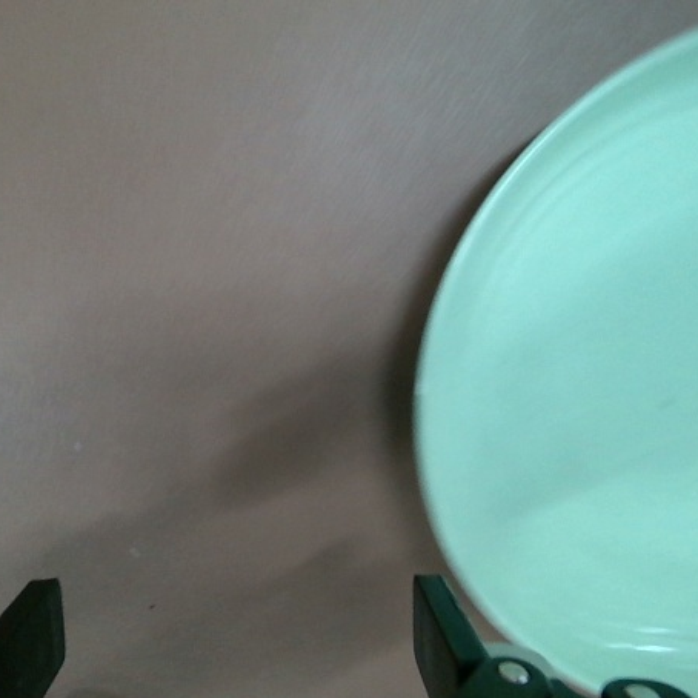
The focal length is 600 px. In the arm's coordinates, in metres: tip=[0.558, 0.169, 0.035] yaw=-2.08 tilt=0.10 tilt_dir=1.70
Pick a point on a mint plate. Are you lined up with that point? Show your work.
Mint plate: at (595, 385)
Where the gripper would land: (253, 527)
Offset right in the image ≈ 0.108 m
Offset up in the image ≈ 0.050 m
Image right, in the arm's axes = (cos(yaw), sin(yaw)) = (cos(-2.08), sin(-2.08)) = (-0.487, -0.873)
Image up, in the arm's axes = (-sin(yaw), cos(yaw)) = (0.873, -0.487)
Move = offset right × image right + offset up × image up = 0.108 × (-0.487, -0.873) + 0.050 × (0.873, -0.487) = (-0.009, -0.119) m
New position = tip + move = (0.558, 0.169) + (-0.009, -0.119) = (0.549, 0.050) m
Distance to move = √((-0.009)² + (-0.119)²) = 0.119 m
Lined up (within 0.02 m)? 0.119 ≥ 0.02, so no
